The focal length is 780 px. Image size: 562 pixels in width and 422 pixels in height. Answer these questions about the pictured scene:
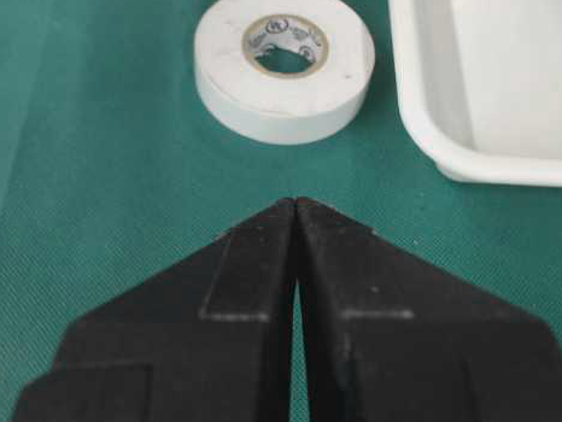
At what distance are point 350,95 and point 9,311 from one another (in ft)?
0.506

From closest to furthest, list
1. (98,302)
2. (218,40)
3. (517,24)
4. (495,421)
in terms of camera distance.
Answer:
(495,421) < (98,302) < (218,40) < (517,24)

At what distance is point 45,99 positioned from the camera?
32.5 cm

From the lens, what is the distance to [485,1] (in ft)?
1.249

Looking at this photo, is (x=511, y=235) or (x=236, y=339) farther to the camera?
(x=511, y=235)

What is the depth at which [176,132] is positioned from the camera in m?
0.323

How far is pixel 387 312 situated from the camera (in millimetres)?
97

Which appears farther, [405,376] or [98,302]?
[98,302]

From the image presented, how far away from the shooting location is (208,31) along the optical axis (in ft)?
1.069

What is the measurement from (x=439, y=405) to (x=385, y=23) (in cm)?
30.9

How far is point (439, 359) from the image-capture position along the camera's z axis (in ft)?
0.280

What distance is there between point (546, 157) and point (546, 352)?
0.267 metres

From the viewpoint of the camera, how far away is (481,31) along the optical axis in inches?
14.57

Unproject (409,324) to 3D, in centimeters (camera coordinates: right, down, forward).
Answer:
(1.5, 1.4, 9.4)

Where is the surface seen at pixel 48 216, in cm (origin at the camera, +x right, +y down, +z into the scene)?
(-8.8, 0.2, 29.6)

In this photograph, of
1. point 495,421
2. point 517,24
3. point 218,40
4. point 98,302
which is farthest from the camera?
point 517,24

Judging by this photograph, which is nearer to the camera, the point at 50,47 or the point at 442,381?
the point at 442,381

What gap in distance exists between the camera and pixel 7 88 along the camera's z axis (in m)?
0.326

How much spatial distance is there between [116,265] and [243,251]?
0.576 feet

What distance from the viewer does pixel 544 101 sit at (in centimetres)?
35.1

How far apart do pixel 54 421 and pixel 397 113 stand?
0.277 meters

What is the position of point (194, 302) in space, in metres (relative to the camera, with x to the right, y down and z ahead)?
(-0.011, 0.012, 0.103)
